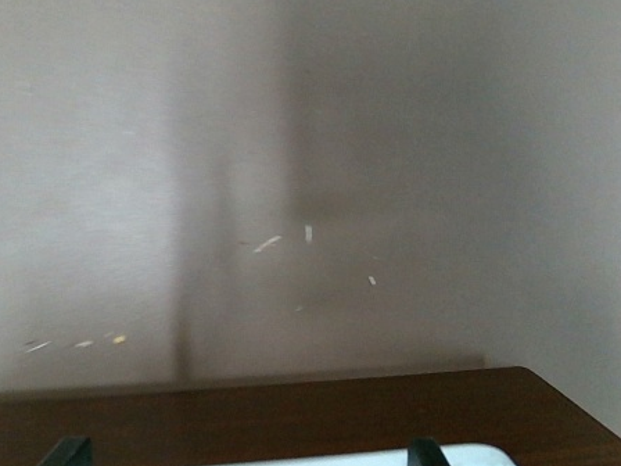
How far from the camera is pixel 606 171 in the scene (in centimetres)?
33.1

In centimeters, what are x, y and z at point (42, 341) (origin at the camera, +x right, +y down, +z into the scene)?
(-15.0, 6.1, 29.0)

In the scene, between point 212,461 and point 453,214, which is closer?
point 212,461

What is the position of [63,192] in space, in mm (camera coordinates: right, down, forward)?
(-132, -22, 279)

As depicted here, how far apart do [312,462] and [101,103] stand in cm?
20.5

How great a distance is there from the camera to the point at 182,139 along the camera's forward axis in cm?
28.6

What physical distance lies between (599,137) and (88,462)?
319 millimetres

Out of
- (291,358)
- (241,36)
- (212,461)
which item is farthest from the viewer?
(291,358)

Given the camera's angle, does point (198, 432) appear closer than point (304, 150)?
Yes

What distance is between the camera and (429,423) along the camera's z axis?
27.2 centimetres

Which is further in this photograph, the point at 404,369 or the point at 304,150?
the point at 404,369

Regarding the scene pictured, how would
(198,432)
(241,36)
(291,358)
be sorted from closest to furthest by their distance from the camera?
(198,432), (241,36), (291,358)

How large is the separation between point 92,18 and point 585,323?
0.34 m

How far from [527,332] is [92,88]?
292 mm

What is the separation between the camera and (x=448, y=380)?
1.042 feet

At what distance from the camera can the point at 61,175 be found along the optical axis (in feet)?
0.91

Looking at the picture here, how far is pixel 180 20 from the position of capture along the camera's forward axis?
276 mm

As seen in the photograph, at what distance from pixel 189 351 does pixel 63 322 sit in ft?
0.24

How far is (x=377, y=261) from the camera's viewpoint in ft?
1.04

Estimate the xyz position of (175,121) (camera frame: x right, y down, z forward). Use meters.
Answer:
(-0.072, -0.059, 0.284)

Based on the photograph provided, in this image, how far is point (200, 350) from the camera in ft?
1.01

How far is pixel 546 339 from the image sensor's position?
34.5 centimetres

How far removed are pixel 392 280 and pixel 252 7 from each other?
0.17 m
